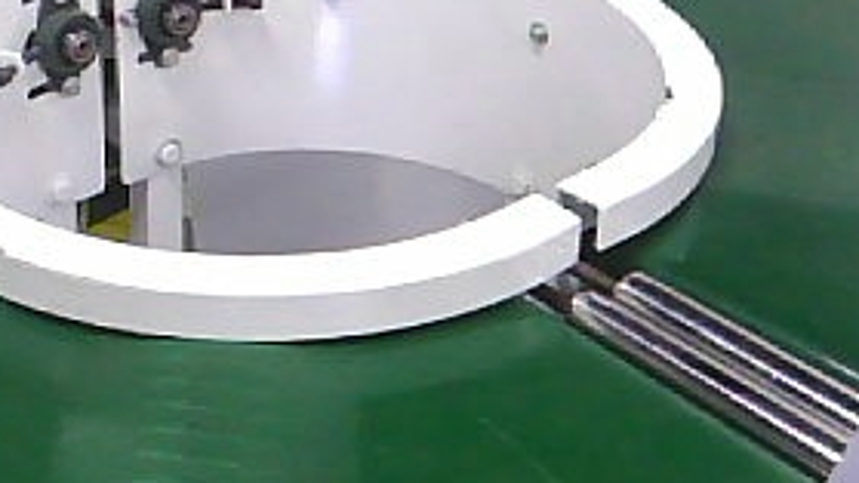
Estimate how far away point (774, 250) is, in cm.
97.3
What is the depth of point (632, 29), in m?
1.197
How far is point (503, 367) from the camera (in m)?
0.858
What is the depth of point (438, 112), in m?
1.410
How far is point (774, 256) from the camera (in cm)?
96.8
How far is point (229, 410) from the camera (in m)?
0.817
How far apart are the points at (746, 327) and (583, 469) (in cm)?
19.9
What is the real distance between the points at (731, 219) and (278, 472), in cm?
40.2
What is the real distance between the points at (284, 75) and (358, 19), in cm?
8.7
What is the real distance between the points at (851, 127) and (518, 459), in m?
0.494
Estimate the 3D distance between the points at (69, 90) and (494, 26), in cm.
37.8
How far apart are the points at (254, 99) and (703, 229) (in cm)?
53.5
